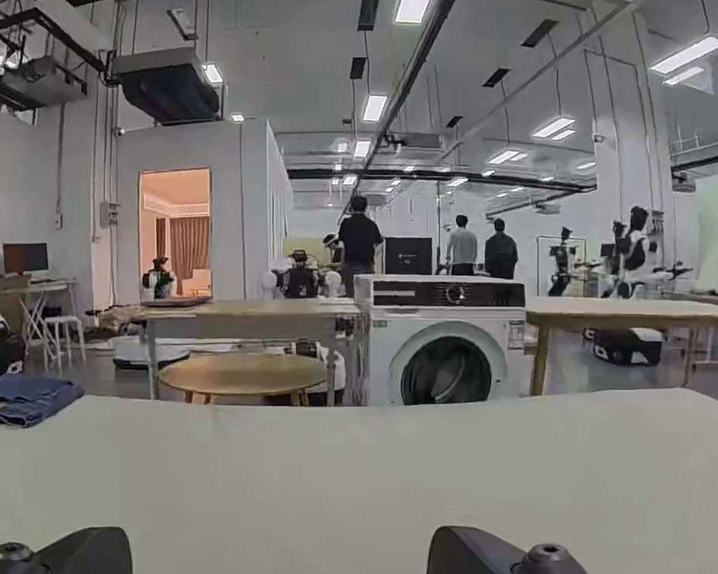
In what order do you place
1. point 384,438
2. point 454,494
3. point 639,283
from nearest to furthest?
point 454,494
point 384,438
point 639,283

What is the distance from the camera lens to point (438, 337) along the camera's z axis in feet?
5.052

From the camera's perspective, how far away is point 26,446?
0.588 m

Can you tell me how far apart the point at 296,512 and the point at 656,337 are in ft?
14.978

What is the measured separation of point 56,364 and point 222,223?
10.804 feet

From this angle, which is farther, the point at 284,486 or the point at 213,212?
the point at 213,212

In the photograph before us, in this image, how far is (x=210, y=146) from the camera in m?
6.108

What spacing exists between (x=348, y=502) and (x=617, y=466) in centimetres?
47.6

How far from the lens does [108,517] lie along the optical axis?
0.438m

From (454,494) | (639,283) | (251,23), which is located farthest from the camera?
(251,23)

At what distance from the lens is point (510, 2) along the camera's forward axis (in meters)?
6.137

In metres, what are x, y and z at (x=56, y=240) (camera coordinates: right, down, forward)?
(-4.095, -0.746, 5.114)

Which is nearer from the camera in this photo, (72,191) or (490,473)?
(490,473)

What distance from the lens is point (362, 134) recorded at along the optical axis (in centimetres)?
888.8

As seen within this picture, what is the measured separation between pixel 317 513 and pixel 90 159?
622.7 centimetres

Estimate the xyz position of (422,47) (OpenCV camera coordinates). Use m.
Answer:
(0.917, -3.049, 5.214)

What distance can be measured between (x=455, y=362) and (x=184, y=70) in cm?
484.6

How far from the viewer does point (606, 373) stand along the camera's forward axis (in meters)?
4.009

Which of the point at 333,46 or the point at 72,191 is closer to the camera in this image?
the point at 72,191

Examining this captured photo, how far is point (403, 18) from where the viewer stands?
4.083 meters

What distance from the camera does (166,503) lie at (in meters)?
0.499

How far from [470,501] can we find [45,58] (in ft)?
19.400

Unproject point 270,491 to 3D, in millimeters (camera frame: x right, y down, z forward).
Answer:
(-117, 287, 570)
